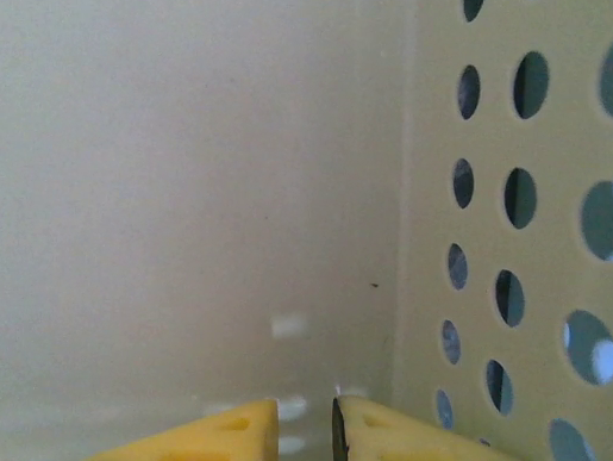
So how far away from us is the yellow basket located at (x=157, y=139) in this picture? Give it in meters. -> Its depth is about 0.089 meters.
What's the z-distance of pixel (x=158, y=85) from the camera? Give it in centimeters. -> It's 8.9 centimeters away.
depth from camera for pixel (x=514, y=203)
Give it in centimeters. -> I'd say 7.0 centimeters.
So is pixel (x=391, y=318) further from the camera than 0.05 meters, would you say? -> Yes.
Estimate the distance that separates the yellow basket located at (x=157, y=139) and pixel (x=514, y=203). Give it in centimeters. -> I'd say 6.3 centimeters.
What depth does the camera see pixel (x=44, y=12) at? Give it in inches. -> I'd estimate 3.3 inches.
